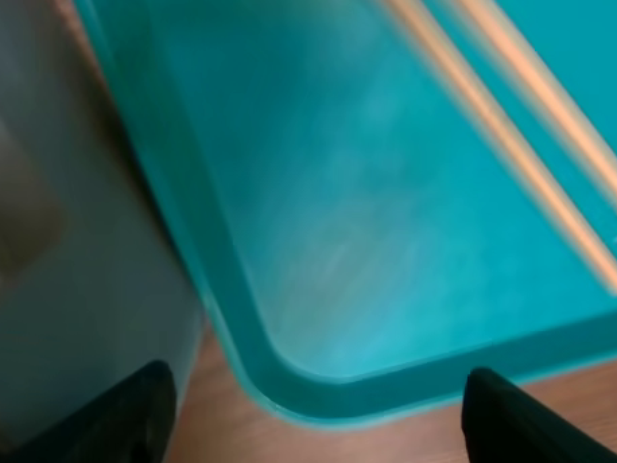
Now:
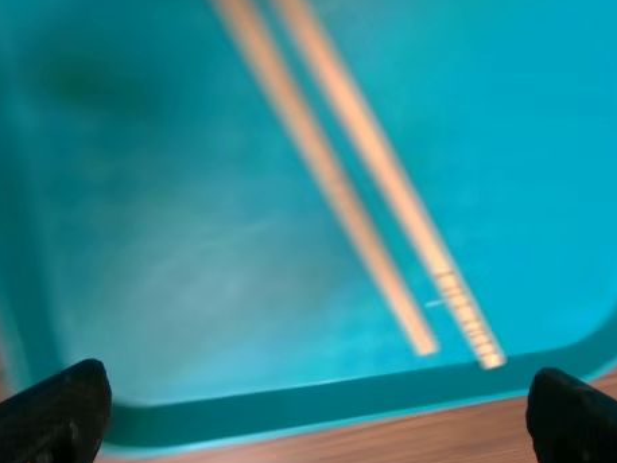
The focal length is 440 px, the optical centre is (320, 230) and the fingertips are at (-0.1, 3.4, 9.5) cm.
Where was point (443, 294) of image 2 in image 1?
out of view
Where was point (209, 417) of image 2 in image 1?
[400, 384]
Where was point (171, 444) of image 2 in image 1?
[370, 413]
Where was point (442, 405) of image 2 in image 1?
out of view
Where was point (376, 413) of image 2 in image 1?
[576, 362]
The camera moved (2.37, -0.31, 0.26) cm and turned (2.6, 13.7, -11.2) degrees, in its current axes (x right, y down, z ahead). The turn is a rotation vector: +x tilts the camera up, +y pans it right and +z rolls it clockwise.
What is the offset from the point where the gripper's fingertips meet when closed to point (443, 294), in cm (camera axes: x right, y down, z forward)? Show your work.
In image 1: out of view, so can't triangulate
Estimated depth ≈ 20.4 cm
Right of the camera = (x − centre x) × depth ÷ focal length = (443 − 320) × 20.4 ÷ 440 = 5.7 cm
Down from the camera = (y − centre y) × depth ÷ focal length = (294 − 230) × 20.4 ÷ 440 = 3.0 cm
From the fingertips = (right, down, depth) − fingertips = (5.7, 3.0, 20.4) − (-0.1, 3.4, 9.5) = (5.8, -0.4, 10.9) cm
Between the fingers? no
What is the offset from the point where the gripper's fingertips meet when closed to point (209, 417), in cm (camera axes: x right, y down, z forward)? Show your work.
In image 1: (400, 384)
Lens distortion: small
Corrected for the turn = (400, 384) rotated by (-2.6, -13.7, 11.2) degrees = (261, 408)
Shift in x = 261 − 209 = 52 px
Pixels from centre = 261 − 320 = -59 px
Depth = (focal length × move right − pixels from centre × move ahead) ÷ shift = (440 × 2.37 − (-59) × 0.26) ÷ 52 = (1042.8 − (-15.34)) ÷ 52 = 1058.14 ÷ 52 = 20.3 cm
Right of the camera = (x − centre x) × depth ÷ focal length = (209 − 320) × 20.3 ÷ 440 = -5.1 cm
Down from the camera = (y − centre y) × depth ÷ focal length = (417 − 230) × 20.3 ÷ 440 = 8.6 cm
From the fingertips = (right, down, depth) − fingertips = (-5.1, 8.6, 20.3) − (-0.1, 3.4, 9.5) = (-5.0, 5.2, 10.8) cm
Between the fingers? no
